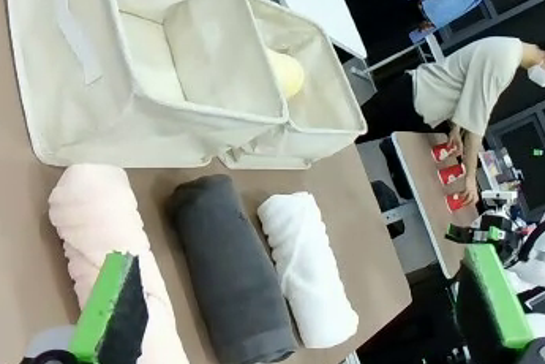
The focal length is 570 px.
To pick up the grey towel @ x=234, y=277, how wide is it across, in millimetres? About 85 mm
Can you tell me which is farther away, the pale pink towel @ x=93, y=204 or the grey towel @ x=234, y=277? The grey towel
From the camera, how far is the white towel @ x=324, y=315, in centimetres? About 69.8 cm
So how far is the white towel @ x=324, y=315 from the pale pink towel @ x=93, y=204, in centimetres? About 37.7 cm
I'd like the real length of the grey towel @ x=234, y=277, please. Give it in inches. About 7.8 in
